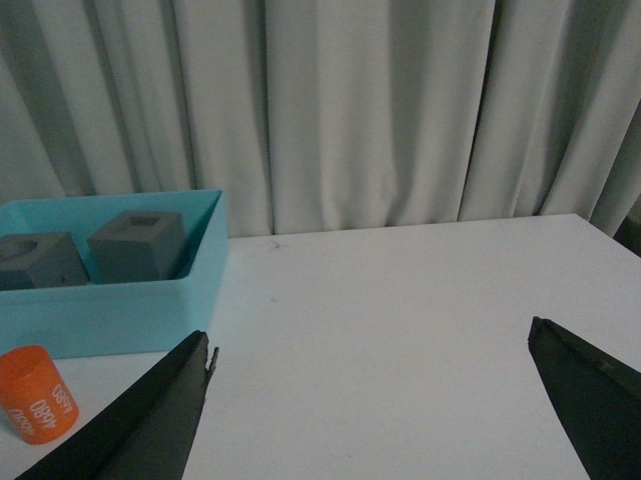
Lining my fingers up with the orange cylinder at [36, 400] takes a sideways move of 25.5 cm to the left.
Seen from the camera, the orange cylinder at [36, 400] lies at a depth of 34.3 cm.
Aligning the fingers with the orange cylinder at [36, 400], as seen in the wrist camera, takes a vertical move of 21.9 cm down.
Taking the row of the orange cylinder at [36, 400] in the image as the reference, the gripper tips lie above it.
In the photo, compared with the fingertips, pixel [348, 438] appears lower.
